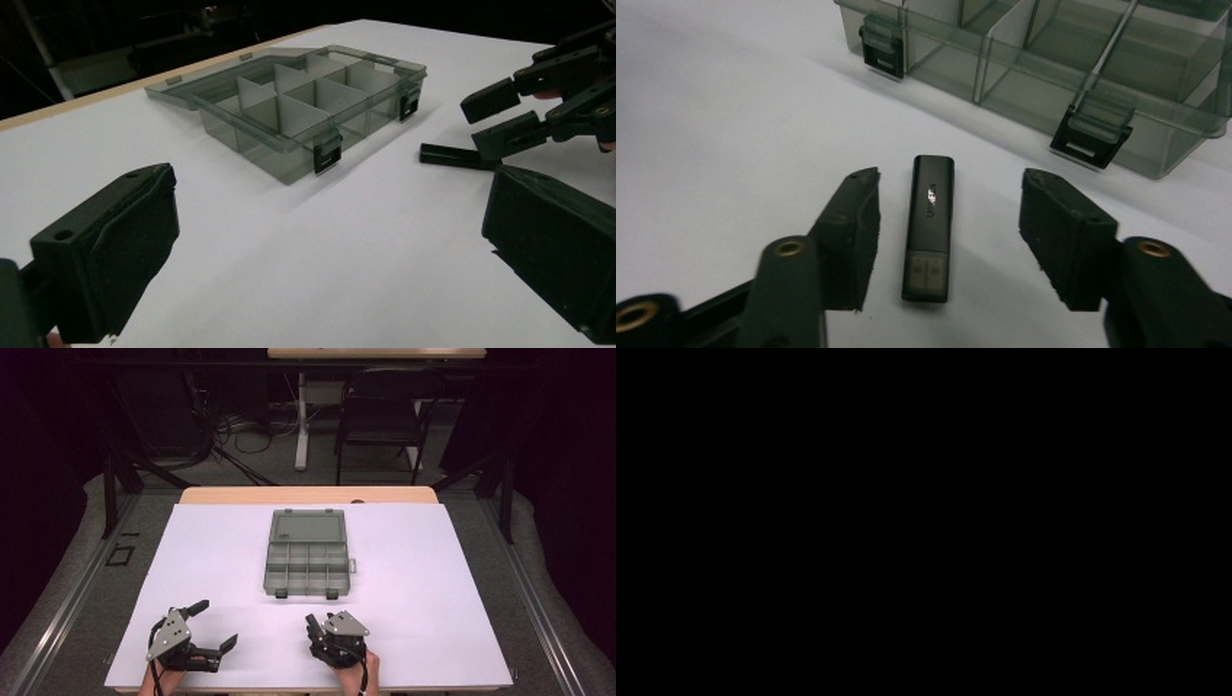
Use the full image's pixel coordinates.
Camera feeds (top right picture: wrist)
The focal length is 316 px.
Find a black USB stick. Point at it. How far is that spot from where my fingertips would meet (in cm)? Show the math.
Where the fingertips would meet: at (948, 198), depth ≈ 11.2 cm
Black USB stick: at (929, 223), depth ≈ 12.0 cm
Forward = object depth - fingertip depth = 12.0 - 11.2 = 0.8 cm
Right of the fingertips ≈ -0.7 cm
Down from the fingertips ≈ 1.1 cm
Distance = sqrt(forward^2 + right^2 + down^2) = sqrt(0.8^2 + (-0.7)^2 + 1.1^2) = 1.5 cm
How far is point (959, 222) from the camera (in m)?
0.13
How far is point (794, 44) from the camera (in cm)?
21.4
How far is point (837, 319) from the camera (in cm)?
10.7
